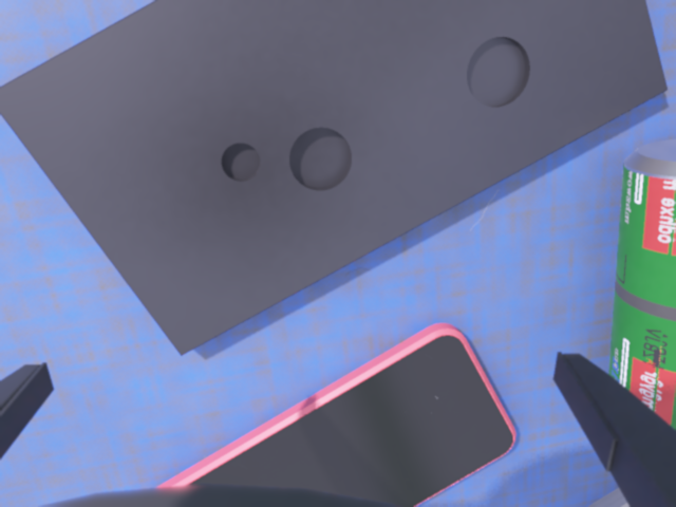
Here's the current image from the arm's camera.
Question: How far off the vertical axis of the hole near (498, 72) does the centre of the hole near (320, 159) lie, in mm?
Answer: 67 mm

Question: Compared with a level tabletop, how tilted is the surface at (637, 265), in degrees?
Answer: 85 degrees

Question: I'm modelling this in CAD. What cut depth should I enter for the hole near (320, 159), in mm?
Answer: 5 mm

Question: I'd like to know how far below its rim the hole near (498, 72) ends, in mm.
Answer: 4 mm

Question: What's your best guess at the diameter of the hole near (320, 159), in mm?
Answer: 21 mm

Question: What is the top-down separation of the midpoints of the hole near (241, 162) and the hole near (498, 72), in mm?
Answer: 92 mm

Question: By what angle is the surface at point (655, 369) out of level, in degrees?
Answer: 62 degrees

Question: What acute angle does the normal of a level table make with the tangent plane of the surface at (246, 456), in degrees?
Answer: 89 degrees

